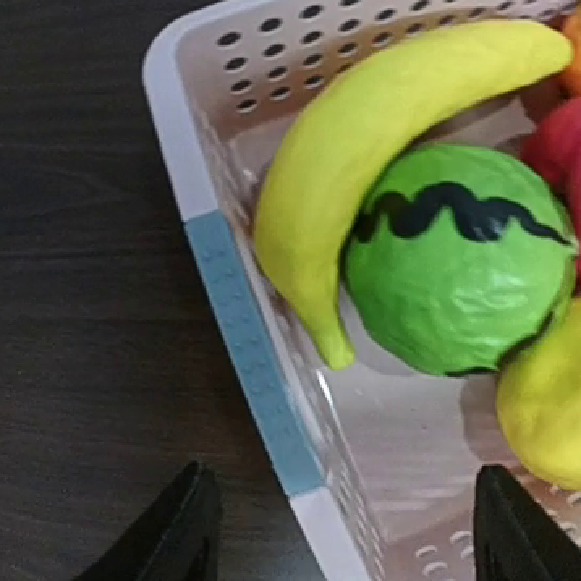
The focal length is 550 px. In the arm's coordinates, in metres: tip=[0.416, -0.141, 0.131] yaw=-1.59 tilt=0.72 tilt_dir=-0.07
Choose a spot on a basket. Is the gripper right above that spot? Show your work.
Basket: pixel (379, 445)
Where the gripper would land: (337, 452)
Gap right in the picture: about 0.020 m
Gap up in the picture: about -0.008 m
Picture right, in the arm's axes = (cos(yaw), sin(yaw)) = (cos(-1.59), sin(-1.59)) = (-0.019, -1.000)
Picture up, in the arm's axes = (-sin(yaw), cos(yaw)) = (1.000, -0.019)
Move = gap right * picture right + gap up * picture up = 0.020 * (-0.019, -1.000) + (-0.008) * (1.000, -0.019) = (-0.008, -0.020) m
Goal = tip + move = (0.416, -0.141) + (-0.008, -0.020) = (0.408, -0.161) m
Length of the move = sqrt((-0.008)^2 + (-0.020)^2) = 0.022 m
Lined up (within 0.02 m)? 0.022 >= 0.02, so no
